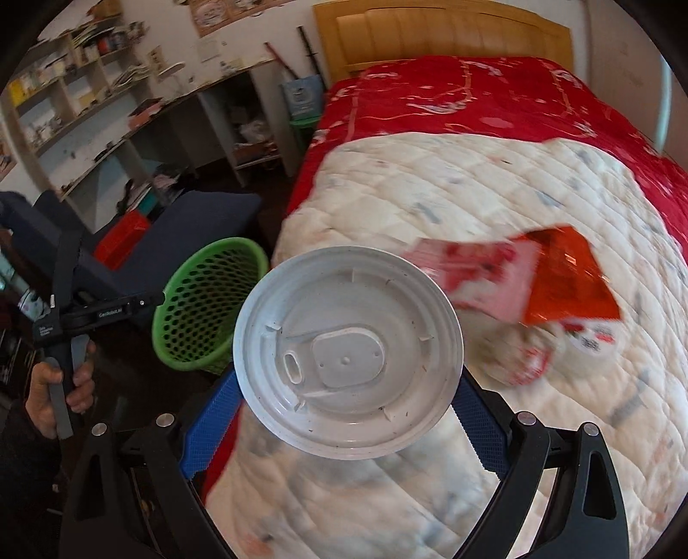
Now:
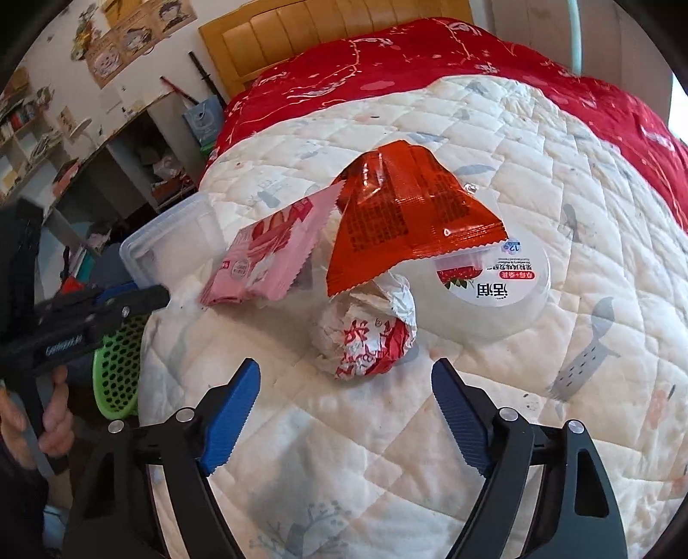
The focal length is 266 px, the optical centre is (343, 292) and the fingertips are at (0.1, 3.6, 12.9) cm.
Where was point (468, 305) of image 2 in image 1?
[576, 350]
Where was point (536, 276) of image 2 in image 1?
[614, 342]
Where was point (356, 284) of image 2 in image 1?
[544, 322]
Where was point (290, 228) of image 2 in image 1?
[499, 265]
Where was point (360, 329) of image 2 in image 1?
[535, 351]
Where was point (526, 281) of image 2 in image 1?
[608, 344]
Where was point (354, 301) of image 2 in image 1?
[536, 332]
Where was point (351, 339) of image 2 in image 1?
[530, 357]
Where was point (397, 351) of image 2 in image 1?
[543, 372]
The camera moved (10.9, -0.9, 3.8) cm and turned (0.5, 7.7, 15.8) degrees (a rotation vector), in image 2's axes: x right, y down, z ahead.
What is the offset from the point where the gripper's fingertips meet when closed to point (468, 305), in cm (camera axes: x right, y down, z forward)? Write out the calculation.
Match in image 1: (576, 350)
Lens distortion: too large to triangulate
Depth by eye ≈ 14.4 cm
Right of the camera ≈ 7.4 cm
Down from the camera ≈ 0.7 cm
From the fingertips = (right, down, depth) - fingertips = (7.4, 0.7, 14.4) - (0.1, 3.6, 12.9) = (7.3, -2.9, 1.5) cm
If I closed now, would that point be between the fingertips? no
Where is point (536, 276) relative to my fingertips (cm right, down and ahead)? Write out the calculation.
Match in image 1: (614, 342)
Lens distortion: too large to triangulate
Depth by eye ≈ 13.3 cm
Right of the camera ≈ 12.0 cm
Down from the camera ≈ -1.0 cm
From the fingertips = (right, down, depth) - fingertips = (12.0, -1.0, 13.3) - (0.1, 3.6, 12.9) = (11.9, -4.6, 0.4) cm
If I closed now, would that point be between the fingertips? no
